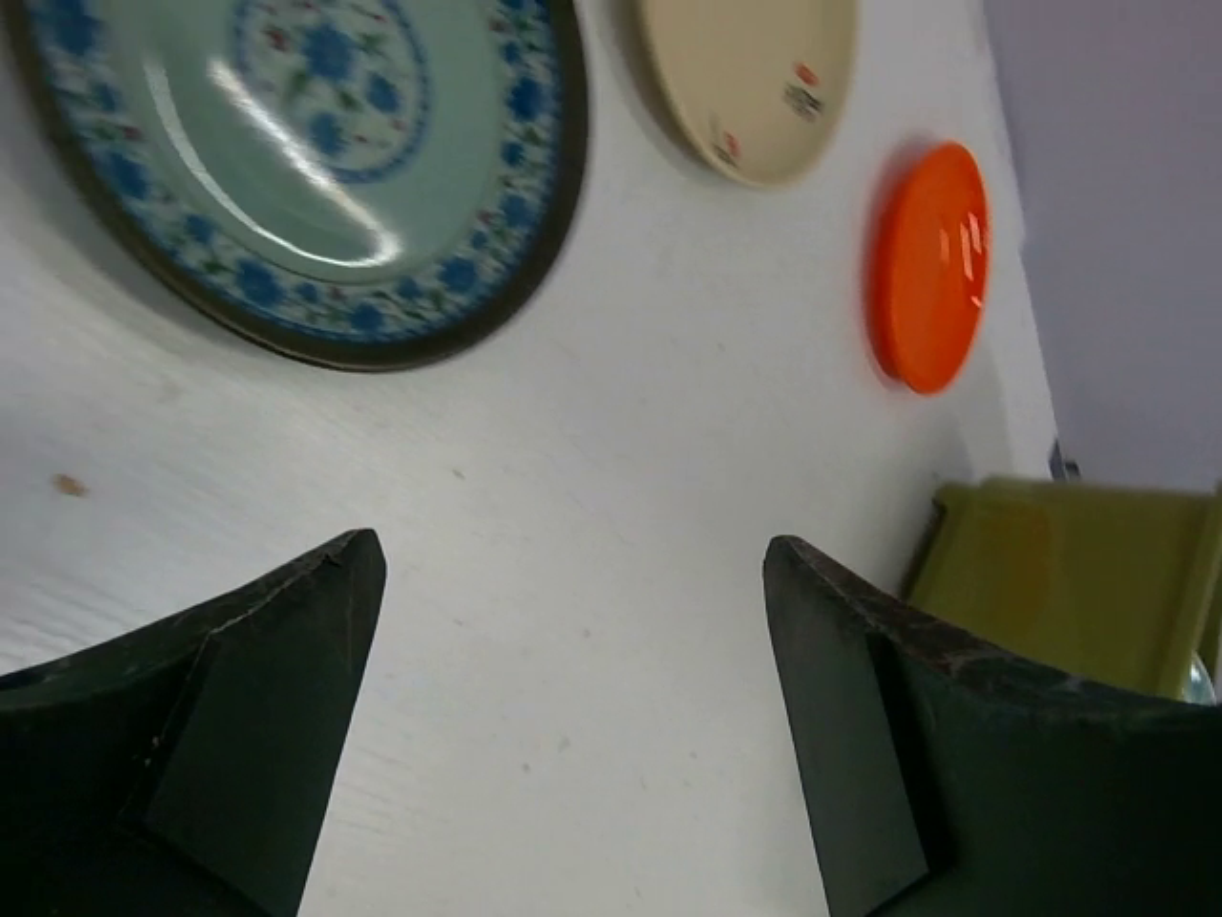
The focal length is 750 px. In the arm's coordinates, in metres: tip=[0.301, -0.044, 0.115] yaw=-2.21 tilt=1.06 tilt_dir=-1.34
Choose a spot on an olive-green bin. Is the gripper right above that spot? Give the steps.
Olive-green bin: pixel (1093, 581)
Spot straight below the gripper: (330, 491)
Error right in the picture ~ 0.407 m
Error up in the picture ~ -0.098 m
Picture right, in the arm's axes = (cos(yaw), sin(yaw)) = (cos(-2.21), sin(-2.21)) = (-0.597, -0.803)
Picture up, in the arm's axes = (-sin(yaw), cos(yaw)) = (0.803, -0.597)
Move = error right * picture right + error up * picture up = 0.407 * (-0.597, -0.803) + (-0.098) * (0.803, -0.597) = (-0.322, -0.268) m
Goal = tip + move = (0.301, -0.044) + (-0.322, -0.268) = (-0.021, -0.312) m
Length of the move = sqrt((-0.322)**2 + (-0.268)**2) = 0.419 m
Lined up (within 0.02 m)? 0.419 >= 0.02, so no
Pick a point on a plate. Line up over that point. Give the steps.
Plate: pixel (346, 172)
Spot straight below the gripper: (330, 491)
Error right in the picture ~ 0.005 m
Error up in the picture ~ 0.086 m
Picture right, in the arm's axes = (cos(yaw), sin(yaw)) = (cos(-2.21), sin(-2.21)) = (-0.597, -0.803)
Picture up, in the arm's axes = (-sin(yaw), cos(yaw)) = (0.803, -0.597)
Move = error right * picture right + error up * picture up = 0.005 * (-0.597, -0.803) + 0.086 * (0.803, -0.597) = (0.066, -0.055) m
Goal = tip + move = (0.301, -0.044) + (0.066, -0.055) = (0.367, -0.099) m
Length of the move = sqrt(0.066**2 + (-0.055)**2) = 0.086 m
Lined up before moving (within 0.02 m)? 0.086 >= 0.02, so no
